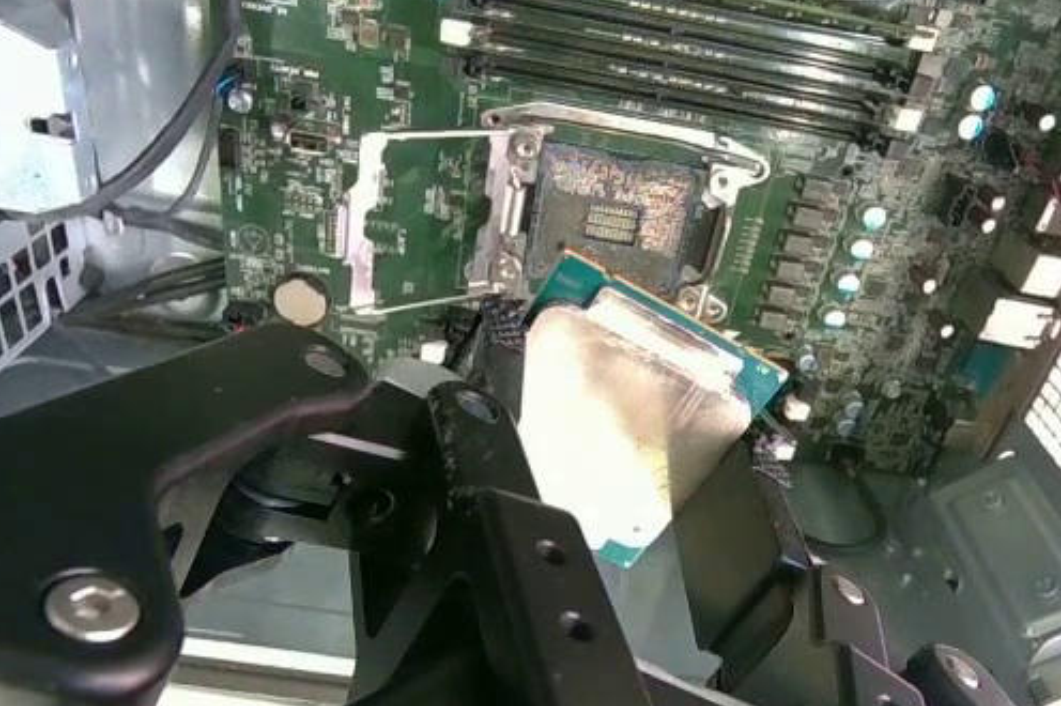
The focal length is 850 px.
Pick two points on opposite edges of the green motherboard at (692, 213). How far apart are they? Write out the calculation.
True size ≈ 29.1 cm
Endpoints: (225, 213), (1025, 213)
Size in the image = 1025 - 225 = 800 px
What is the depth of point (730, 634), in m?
0.12
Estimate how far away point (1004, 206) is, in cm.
30.2
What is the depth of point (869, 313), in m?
0.33
